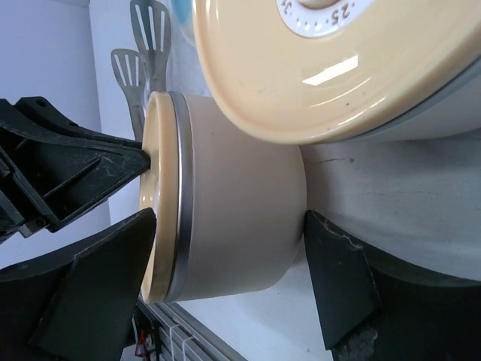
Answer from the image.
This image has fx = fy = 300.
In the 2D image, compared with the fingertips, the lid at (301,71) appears higher.
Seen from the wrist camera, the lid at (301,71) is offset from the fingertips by 2.2 centimeters to the right.
